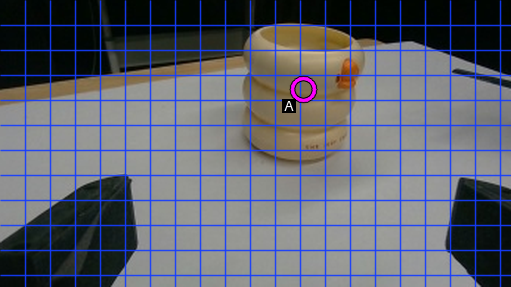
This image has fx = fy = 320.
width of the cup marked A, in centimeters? About 9.6 centimeters.
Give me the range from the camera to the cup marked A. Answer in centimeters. About 24.6 centimeters.
